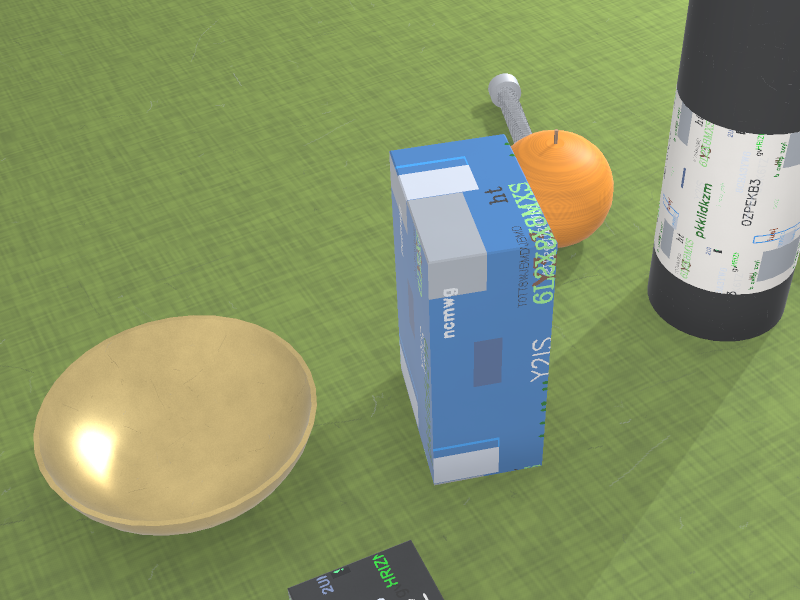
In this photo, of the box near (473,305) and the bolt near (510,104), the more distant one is the bolt.
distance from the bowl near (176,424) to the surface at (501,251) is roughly 0.25 m
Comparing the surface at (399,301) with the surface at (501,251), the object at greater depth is the surface at (399,301).
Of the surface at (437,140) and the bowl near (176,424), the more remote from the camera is the surface at (437,140).
